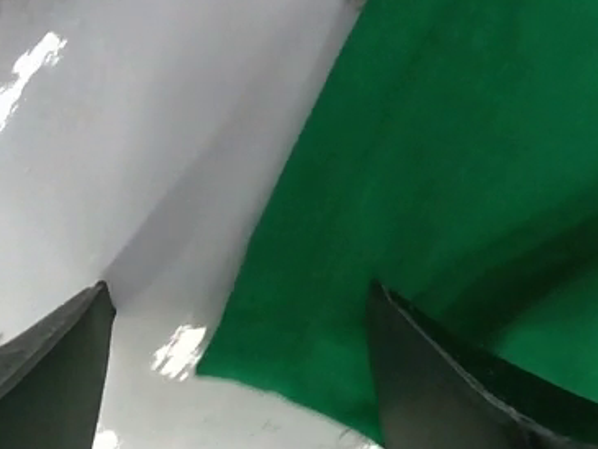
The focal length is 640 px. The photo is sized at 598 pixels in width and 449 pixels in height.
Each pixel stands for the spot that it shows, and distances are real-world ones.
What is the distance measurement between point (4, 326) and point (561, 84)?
0.455 ft

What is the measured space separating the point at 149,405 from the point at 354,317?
0.057 m

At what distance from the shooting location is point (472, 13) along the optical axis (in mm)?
133

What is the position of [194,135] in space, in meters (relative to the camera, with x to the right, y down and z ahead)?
(-0.023, -0.020, 0.139)

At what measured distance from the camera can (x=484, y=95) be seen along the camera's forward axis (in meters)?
0.139

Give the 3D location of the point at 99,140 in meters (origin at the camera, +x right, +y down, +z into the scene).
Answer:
(-0.044, -0.019, 0.137)

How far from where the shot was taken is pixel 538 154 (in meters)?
0.145

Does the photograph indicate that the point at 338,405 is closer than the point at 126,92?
No

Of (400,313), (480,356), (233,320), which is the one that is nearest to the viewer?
(480,356)

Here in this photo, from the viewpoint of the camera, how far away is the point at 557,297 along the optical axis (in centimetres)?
15.6

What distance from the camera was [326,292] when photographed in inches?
5.97

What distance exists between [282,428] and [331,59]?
0.093 metres

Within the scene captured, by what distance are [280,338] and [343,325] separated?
0.015 metres

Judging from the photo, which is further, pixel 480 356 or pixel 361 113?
pixel 361 113

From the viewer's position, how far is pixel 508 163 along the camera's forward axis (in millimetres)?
145

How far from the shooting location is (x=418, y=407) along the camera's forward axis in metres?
0.110

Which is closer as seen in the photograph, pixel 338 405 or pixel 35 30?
pixel 35 30

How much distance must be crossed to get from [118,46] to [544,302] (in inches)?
4.46

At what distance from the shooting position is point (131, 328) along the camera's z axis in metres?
0.153

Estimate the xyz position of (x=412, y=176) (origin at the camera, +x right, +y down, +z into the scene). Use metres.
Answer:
(0.025, -0.011, 0.144)

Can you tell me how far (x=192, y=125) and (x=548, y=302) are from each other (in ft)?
0.304

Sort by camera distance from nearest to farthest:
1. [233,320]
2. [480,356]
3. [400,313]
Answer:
[480,356]
[400,313]
[233,320]

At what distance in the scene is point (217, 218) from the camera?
145mm
